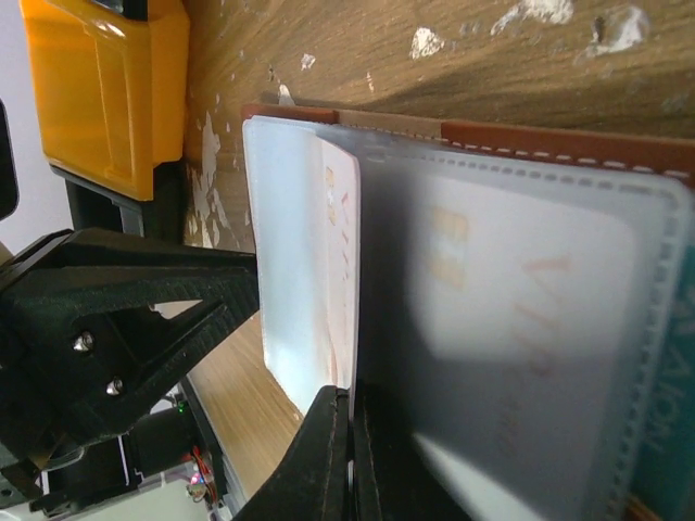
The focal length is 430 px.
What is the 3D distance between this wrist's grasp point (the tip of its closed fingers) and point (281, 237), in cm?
6.0

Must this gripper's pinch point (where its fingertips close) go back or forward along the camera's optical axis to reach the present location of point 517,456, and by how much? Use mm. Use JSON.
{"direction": "back", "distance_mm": 28}

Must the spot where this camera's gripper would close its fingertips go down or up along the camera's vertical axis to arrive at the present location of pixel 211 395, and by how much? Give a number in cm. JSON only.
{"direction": "down", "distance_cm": 8.8}

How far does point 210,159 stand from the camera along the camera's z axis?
23.0 centimetres

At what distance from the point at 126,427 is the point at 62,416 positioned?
0.070 feet

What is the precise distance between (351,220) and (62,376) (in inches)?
4.93

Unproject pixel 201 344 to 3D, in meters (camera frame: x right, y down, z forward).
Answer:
(-0.056, 0.031, 0.161)

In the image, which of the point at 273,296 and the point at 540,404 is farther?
the point at 273,296

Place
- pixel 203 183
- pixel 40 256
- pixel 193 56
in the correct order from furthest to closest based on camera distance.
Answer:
pixel 203 183, pixel 193 56, pixel 40 256

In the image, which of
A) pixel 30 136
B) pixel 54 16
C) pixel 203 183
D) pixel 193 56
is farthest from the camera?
pixel 30 136

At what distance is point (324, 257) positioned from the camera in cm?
10.3

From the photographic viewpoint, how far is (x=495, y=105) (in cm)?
6.7

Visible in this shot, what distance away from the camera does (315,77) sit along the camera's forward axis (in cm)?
11.5

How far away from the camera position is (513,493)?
71 millimetres

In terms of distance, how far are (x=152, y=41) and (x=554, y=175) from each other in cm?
20.7

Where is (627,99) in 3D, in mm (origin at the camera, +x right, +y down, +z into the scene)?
(34, -20, 51)

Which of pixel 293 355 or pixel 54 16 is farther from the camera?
pixel 54 16

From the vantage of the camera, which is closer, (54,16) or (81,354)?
(81,354)

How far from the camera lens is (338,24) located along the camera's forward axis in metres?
0.101

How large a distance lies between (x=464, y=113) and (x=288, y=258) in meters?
0.076

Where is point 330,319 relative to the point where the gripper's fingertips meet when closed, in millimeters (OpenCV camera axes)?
(-5, -19, 8)

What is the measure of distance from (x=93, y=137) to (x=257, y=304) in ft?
0.647

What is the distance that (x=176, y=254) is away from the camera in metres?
0.167

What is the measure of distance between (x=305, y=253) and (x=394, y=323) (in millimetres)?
42

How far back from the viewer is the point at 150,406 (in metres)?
0.159

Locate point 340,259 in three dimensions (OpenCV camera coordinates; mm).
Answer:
(-2, 0, 90)

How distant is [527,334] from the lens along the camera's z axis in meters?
0.061
